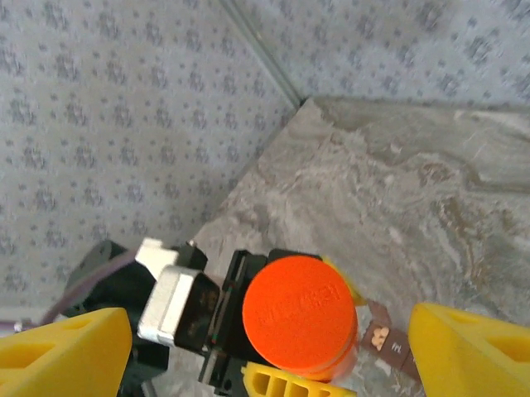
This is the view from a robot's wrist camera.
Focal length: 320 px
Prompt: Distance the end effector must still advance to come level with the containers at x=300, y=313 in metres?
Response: 0.036 metres

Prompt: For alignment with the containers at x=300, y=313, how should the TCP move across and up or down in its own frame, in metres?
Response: right 0.014 metres, then down 0.033 metres

